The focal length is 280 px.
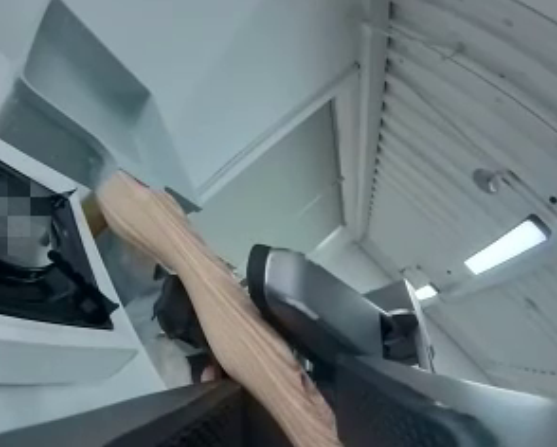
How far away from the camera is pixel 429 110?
2017 mm

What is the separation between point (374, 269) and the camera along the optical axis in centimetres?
490.1

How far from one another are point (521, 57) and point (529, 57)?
4.5 cm

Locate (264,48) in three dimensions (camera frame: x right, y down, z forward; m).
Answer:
(-0.085, -0.953, 1.413)

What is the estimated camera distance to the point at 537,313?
2328 mm

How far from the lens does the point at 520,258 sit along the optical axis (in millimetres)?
1709

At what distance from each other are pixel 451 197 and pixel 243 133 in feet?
6.907

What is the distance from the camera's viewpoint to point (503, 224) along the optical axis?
2.103m

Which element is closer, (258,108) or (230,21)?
(230,21)

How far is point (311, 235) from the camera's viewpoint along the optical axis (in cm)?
454.9

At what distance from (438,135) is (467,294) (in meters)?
2.246

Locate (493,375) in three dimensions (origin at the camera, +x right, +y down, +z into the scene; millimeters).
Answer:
(3972, 2868, 4150)

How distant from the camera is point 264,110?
5.779ft

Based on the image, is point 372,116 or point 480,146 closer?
point 480,146

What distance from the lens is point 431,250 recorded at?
3.724 meters

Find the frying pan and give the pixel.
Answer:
(76, 99)

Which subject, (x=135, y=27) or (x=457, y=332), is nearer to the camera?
(x=135, y=27)

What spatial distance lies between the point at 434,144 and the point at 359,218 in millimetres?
2388
